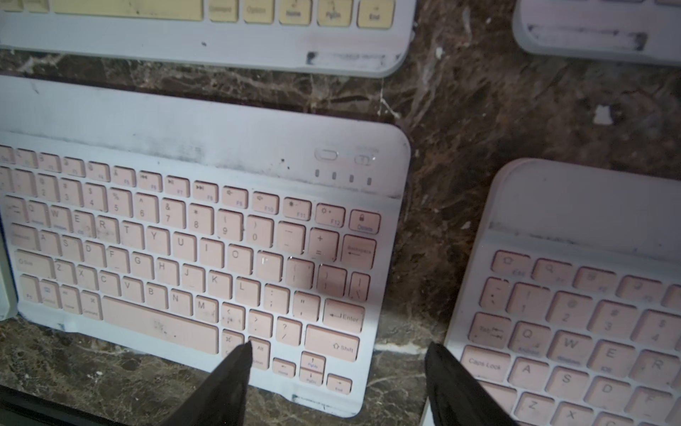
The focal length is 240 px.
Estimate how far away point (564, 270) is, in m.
0.102
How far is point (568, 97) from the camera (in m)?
0.092
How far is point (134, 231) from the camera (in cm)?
14.0
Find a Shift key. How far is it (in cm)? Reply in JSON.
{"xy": [332, 343], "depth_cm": 13.3}
